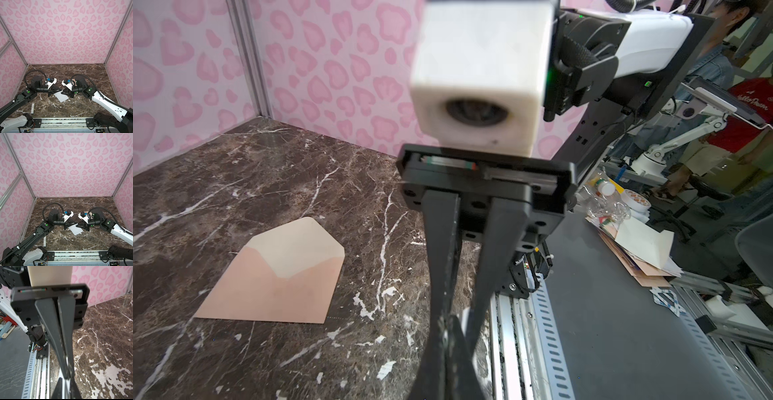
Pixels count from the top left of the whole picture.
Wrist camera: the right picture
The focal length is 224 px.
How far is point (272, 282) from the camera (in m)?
0.350
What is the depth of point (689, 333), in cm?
48.4
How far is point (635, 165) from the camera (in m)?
1.071
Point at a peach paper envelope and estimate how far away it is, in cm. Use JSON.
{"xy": [271, 287], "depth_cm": 34.4}
